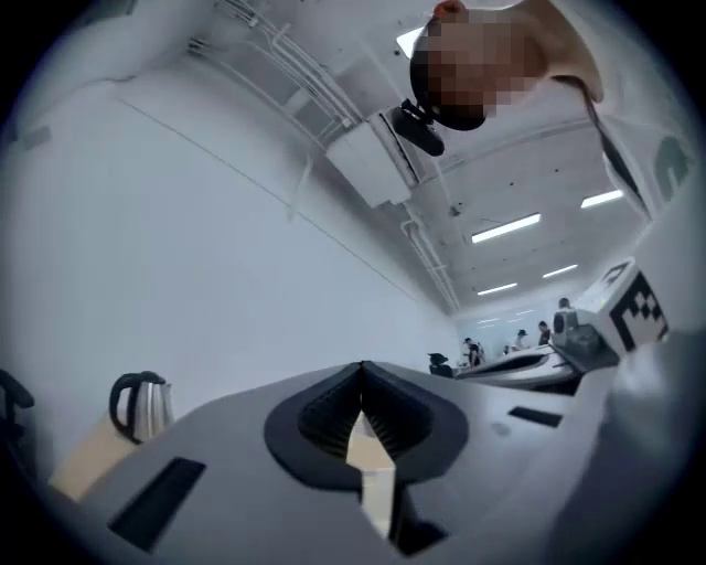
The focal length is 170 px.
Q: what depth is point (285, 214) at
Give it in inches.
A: Looking through the camera, point (285, 214) is about 44.8in away.
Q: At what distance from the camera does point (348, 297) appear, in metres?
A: The camera is separated from point (348, 297) by 1.492m.
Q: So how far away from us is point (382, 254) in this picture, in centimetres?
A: The estimated depth of point (382, 254) from the camera is 234.1cm.
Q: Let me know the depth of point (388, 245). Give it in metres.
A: The distance between the lens and point (388, 245) is 2.656m.
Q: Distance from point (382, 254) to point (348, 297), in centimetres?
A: Point (382, 254) lies at a distance from point (348, 297) of about 110.2cm.
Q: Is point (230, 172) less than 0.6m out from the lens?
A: No.
